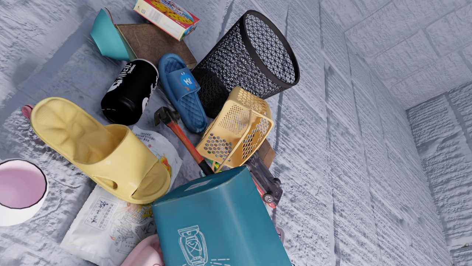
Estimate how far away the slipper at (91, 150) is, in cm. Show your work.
Opposite edges: (41, 99), (163, 194)
Actual span across the view ~ 26.4 cm
Apparent span = sqrt((163 - 41)**2 + (194 - 99)**2) = 155 px
Focal length ~ 340 px
Depth = focal length * actual span / apparent span = 340 * 26.4 / 155 = 57.9 cm
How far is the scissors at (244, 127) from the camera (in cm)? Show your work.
Opposite edges: (252, 111), (235, 143)
Actual span across the view ~ 10.8 cm
Apparent span = sqrt((252 - 235)**2 + (143 - 111)**2) = 36 px
Depth = focal length * actual span / apparent span = 340 * 10.8 / 36 = 102.0 cm
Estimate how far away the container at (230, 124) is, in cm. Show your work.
Opposite edges: (260, 97), (212, 169)
Actual span across the view ~ 20.4 cm
Apparent span = sqrt((260 - 212)**2 + (169 - 97)**2) = 87 px
Depth = focal length * actual span / apparent span = 340 * 20.4 / 87 = 79.7 cm
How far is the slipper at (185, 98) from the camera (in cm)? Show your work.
Opposite edges: (162, 55), (206, 128)
Actual span across the view ~ 21.2 cm
Apparent span = sqrt((206 - 162)**2 + (128 - 55)**2) = 85 px
Depth = focal length * actual span / apparent span = 340 * 21.2 / 85 = 84.8 cm
